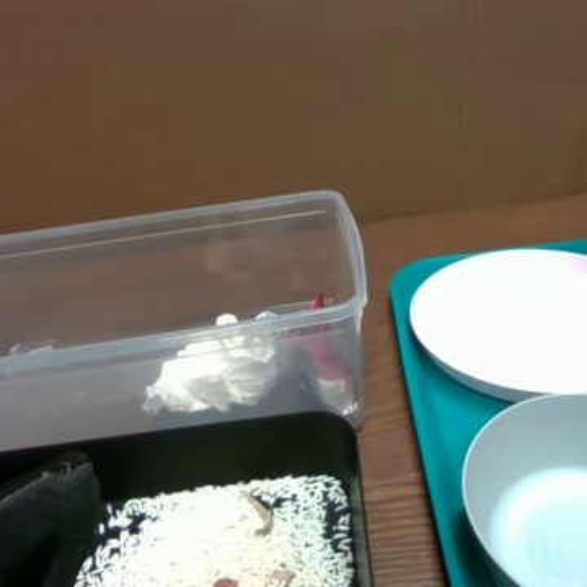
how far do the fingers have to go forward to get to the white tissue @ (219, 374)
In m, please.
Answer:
About 0.165 m, forward only.
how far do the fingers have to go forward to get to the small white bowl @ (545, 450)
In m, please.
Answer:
About 0.138 m, forward only.
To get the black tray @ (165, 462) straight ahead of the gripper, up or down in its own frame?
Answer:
To aim directly at the black tray @ (165, 462), the end effector must shift, in its own frame, down.
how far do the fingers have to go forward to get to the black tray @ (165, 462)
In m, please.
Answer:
About 0.147 m, forward only.
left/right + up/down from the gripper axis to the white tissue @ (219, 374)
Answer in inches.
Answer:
The sideways and vertical offset from the gripper's axis to the white tissue @ (219, 374) is 2.8 in left and 3.6 in down.
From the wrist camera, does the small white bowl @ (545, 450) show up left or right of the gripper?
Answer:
Pretty sure it's right.
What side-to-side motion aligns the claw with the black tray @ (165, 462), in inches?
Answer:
For the black tray @ (165, 462): 4.0 in left.
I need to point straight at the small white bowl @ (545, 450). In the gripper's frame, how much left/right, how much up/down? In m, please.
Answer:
Move the gripper 0.099 m right and 0.119 m down.
